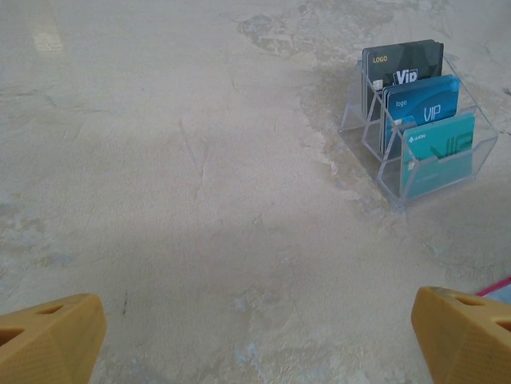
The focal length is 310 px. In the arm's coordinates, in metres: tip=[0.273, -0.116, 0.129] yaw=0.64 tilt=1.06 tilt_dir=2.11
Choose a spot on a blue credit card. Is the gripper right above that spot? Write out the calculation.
Blue credit card: pixel (442, 139)
Spot straight below the gripper: (220, 352)
Gap right in the image ~ 0.176 m
Gap up in the image ~ 0.159 m
Image right, in the arm's axes = (cos(yaw), sin(yaw)) = (cos(0.64), sin(0.64)) = (0.802, 0.597)
Image up, in the arm's axes = (-sin(yaw), cos(yaw)) = (-0.597, 0.802)
Move = gap right * image right + gap up * image up = 0.176 * (0.802, 0.597) + 0.159 * (-0.597, 0.802) = (0.046, 0.233) m
Goal = tip + move = (0.273, -0.116) + (0.046, 0.233) = (0.319, 0.117) m
Length of the move = sqrt(0.046**2 + 0.233**2) = 0.237 m
Lined up (within 0.02 m)? 0.237 >= 0.02, so no
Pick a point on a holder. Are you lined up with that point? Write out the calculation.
Holder: pixel (433, 174)
Spot straight below the gripper: (220, 352)
Gap right in the image ~ 0.169 m
Gap up in the image ~ 0.133 m
Image right, in the arm's axes = (cos(yaw), sin(yaw)) = (cos(0.64), sin(0.64)) = (0.802, 0.597)
Image up, in the arm's axes = (-sin(yaw), cos(yaw)) = (-0.597, 0.802)
Move = gap right * image right + gap up * image up = 0.169 * (0.802, 0.597) + 0.133 * (-0.597, 0.802) = (0.056, 0.208) m
Goal = tip + move = (0.273, -0.116) + (0.056, 0.208) = (0.329, 0.092) m
Length of the move = sqrt(0.056**2 + 0.208**2) = 0.215 m
Lined up (within 0.02 m)? 0.215 >= 0.02, so no
